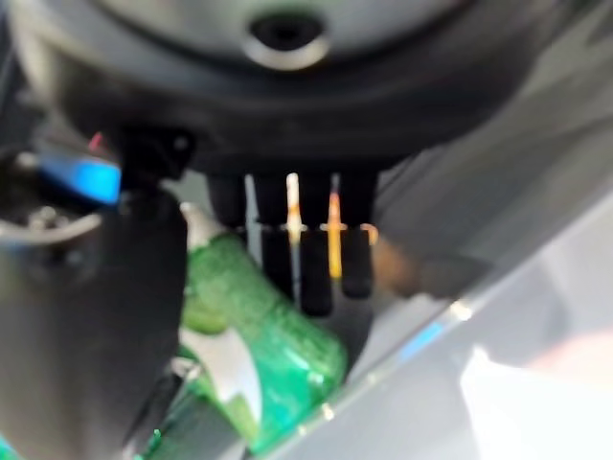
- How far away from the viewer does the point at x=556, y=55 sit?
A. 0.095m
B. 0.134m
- B
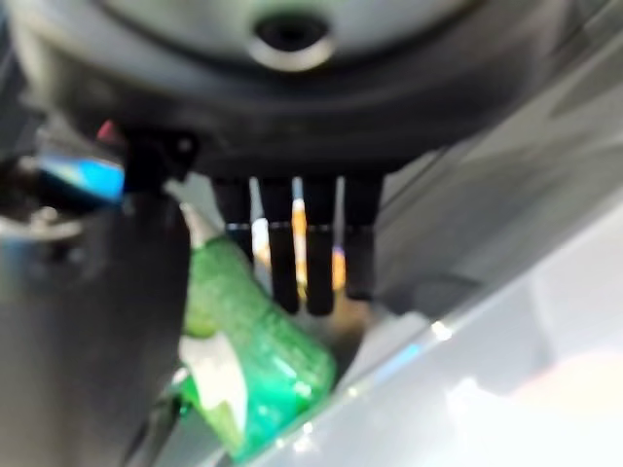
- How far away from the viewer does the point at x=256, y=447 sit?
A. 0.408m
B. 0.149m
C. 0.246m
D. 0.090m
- D
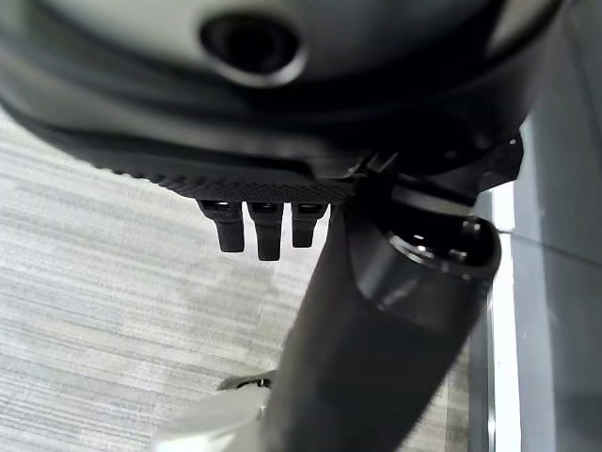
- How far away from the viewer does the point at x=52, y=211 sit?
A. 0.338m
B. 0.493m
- B
